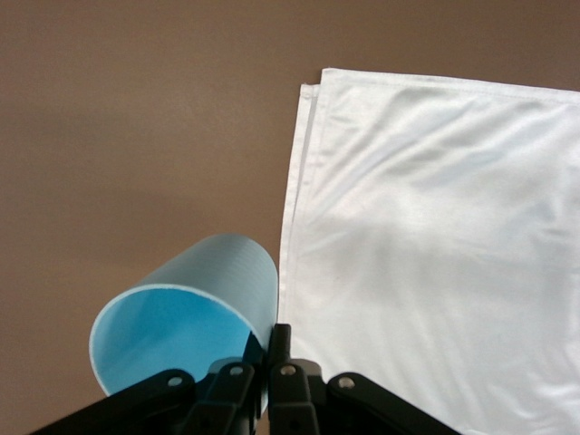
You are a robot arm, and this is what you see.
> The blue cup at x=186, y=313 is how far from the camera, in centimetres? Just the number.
20.0
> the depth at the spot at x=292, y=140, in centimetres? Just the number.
33.6
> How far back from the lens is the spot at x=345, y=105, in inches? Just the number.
12.5
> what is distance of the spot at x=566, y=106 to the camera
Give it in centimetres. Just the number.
29.7
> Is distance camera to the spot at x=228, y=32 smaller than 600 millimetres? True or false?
true
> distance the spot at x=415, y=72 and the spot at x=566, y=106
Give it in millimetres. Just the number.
130
